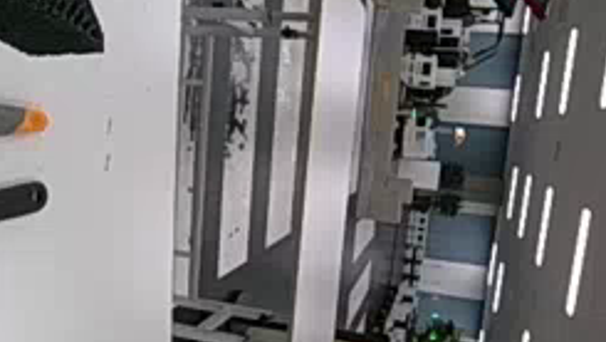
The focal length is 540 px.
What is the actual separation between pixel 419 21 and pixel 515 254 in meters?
4.575

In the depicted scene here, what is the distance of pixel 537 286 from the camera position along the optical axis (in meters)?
7.826

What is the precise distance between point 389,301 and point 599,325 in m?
5.486

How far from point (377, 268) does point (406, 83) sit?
126.76 inches

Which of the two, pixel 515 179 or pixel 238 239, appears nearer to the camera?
pixel 238 239

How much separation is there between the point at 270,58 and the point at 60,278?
2.779 metres

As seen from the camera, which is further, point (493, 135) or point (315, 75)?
point (493, 135)

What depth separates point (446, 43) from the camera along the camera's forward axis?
9.476 meters

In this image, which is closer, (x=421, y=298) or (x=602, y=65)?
(x=602, y=65)

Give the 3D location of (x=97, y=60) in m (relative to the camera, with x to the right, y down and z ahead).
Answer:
(-0.193, -0.103, 0.512)

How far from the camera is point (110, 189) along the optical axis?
54.8cm

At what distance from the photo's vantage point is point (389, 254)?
1083.9 centimetres

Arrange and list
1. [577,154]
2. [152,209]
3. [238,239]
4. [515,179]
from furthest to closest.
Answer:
[515,179], [577,154], [238,239], [152,209]

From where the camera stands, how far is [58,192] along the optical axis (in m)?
0.474

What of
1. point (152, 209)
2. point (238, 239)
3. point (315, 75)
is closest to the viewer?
point (152, 209)

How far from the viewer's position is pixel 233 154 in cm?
275.7

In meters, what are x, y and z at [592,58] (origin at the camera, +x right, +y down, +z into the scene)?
(3.596, -1.391, 6.743)

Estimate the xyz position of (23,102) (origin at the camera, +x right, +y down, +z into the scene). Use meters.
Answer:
(-0.221, -0.053, 0.427)

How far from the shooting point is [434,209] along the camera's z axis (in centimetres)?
1293.9

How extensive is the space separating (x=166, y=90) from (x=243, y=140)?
2258 millimetres

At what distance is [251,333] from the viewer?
274.6 cm

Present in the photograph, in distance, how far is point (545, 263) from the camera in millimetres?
7580

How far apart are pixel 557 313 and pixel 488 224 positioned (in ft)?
20.464
